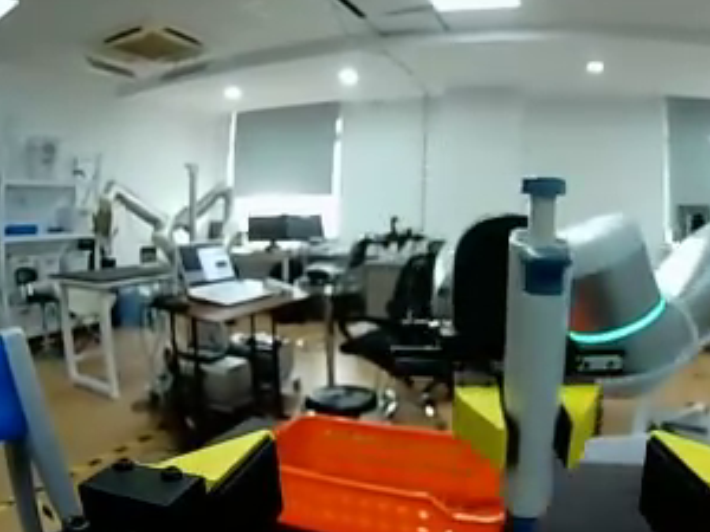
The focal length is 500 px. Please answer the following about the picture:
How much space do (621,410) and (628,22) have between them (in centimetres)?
276.8

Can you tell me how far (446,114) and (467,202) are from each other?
98.8 centimetres

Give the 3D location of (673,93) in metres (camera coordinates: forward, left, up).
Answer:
(4.204, -3.207, 1.818)

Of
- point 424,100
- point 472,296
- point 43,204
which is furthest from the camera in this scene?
point 424,100

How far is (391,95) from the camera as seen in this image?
534.5cm

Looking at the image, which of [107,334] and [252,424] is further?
[107,334]

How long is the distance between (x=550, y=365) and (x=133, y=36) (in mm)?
4349

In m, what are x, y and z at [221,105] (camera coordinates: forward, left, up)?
(5.739, 1.677, 1.903)

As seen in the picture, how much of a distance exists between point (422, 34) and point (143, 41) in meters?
2.359

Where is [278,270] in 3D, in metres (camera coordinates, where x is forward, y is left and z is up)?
(5.727, 0.885, -0.056)

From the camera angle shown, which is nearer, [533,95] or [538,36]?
[538,36]

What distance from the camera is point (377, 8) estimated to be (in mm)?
3302

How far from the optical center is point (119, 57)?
13.281 ft

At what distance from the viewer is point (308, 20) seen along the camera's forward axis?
139.69 inches

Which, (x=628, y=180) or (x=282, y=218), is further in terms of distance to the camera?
(x=282, y=218)

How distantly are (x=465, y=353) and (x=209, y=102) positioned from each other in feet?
19.787

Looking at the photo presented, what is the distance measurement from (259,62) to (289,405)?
3.024m

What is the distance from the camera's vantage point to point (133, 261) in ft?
16.710

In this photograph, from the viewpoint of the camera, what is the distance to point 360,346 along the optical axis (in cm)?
245.8

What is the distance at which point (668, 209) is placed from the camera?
14.620ft

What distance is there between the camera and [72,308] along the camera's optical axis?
12.597 ft

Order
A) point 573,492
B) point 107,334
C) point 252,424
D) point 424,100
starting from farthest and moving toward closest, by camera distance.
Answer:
point 424,100 > point 107,334 > point 252,424 > point 573,492

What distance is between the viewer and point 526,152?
498.0 centimetres
